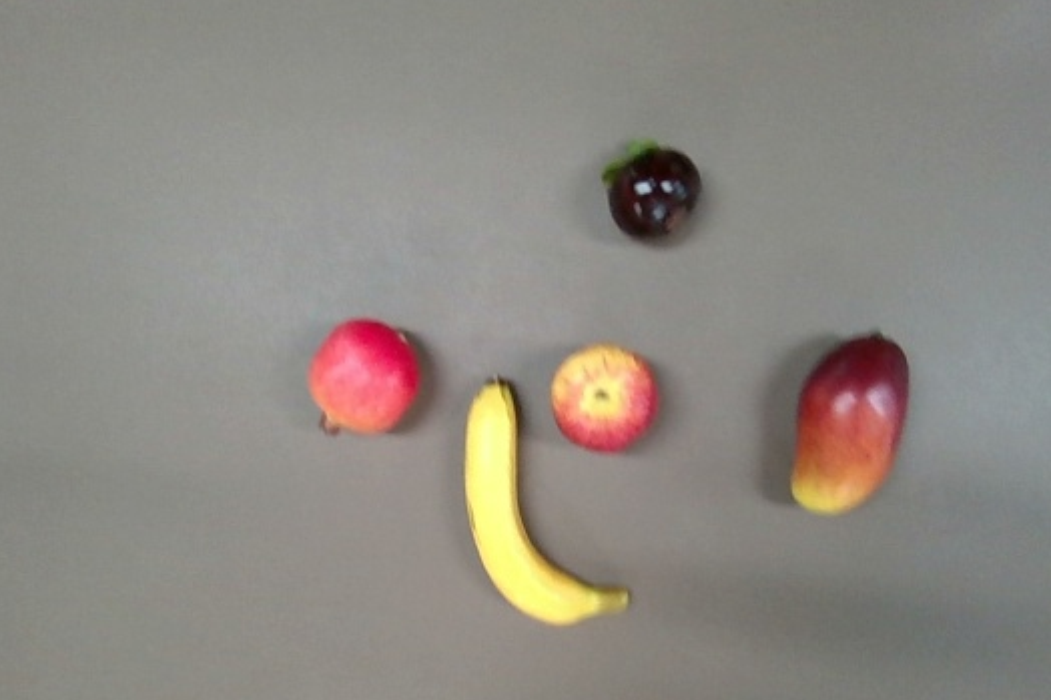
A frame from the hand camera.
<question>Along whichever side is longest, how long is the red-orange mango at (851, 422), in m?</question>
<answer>Roughly 0.119 metres</answer>
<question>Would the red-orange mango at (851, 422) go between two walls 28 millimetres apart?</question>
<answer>No</answer>
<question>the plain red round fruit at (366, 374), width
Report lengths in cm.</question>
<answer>Roughly 7.8 centimetres</answer>
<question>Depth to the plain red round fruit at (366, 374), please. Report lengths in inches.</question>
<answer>Roughly 20.5 inches</answer>
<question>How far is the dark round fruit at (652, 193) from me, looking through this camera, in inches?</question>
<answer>Roughly 19.7 inches</answer>
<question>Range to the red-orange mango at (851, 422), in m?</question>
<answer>Roughly 0.496 metres</answer>
